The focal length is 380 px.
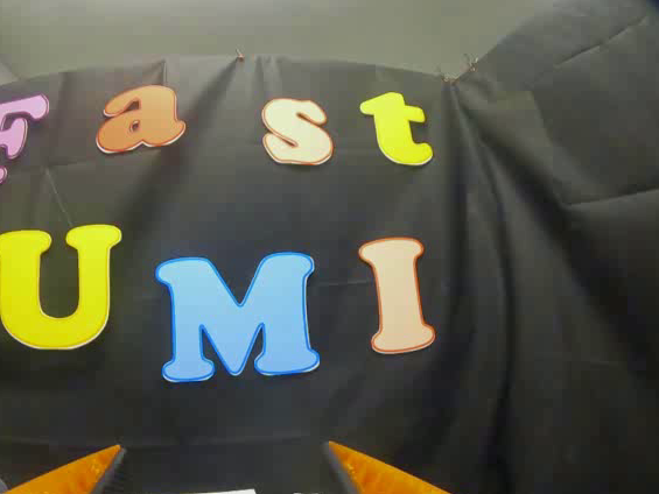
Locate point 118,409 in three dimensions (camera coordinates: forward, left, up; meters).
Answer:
(0.695, 0.466, -0.421)

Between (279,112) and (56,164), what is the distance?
63.9cm

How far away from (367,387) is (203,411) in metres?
0.397

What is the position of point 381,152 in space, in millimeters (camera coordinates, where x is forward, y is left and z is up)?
(1052, -158, 307)

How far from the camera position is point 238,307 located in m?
0.839

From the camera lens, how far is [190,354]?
2.558 ft

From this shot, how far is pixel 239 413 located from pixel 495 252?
783 millimetres

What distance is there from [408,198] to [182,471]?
979 millimetres

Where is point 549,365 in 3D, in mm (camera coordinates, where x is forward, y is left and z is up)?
(743, -532, -273)

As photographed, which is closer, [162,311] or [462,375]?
[162,311]

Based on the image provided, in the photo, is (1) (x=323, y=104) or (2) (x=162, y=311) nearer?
(2) (x=162, y=311)

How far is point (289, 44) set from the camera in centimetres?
205.9

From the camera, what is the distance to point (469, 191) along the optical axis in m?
1.035

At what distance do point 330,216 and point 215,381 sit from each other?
535 millimetres

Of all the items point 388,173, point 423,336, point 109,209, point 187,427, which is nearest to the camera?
point 187,427

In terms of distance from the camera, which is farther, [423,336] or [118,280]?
[423,336]

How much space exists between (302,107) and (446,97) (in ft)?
1.568

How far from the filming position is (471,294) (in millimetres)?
955

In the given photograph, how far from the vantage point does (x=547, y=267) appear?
2.650 feet

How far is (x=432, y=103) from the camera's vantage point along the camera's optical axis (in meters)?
1.136

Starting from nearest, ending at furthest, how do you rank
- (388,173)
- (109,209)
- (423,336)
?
(109,209), (423,336), (388,173)

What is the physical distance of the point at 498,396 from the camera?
84.6 cm

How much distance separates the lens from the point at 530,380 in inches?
30.88
